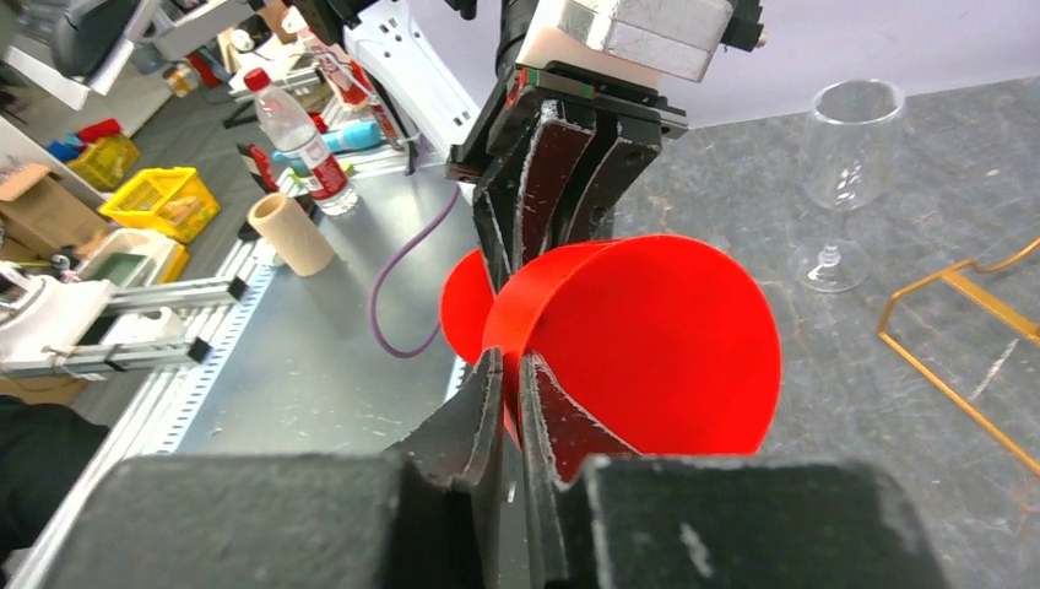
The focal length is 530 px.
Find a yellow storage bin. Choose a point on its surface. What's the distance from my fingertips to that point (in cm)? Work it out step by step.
Where the fingertips would meet: pixel (513, 357), depth ≈ 14.9 cm
Yellow storage bin: pixel (163, 201), depth ≈ 248.0 cm
Ahead = object depth − fingertip depth = 248.0 − 14.9 = 233.1 cm
Right of the fingertips ≈ -167.0 cm
Down from the fingertips ≈ -46.4 cm
Total distance = √(ahead² + right² + down²) = √(233.1² + (-167.0)² + (-46.4)²) = 290.5 cm
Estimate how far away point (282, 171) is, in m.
0.99
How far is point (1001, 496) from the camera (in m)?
0.36
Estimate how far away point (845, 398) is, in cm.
42.7
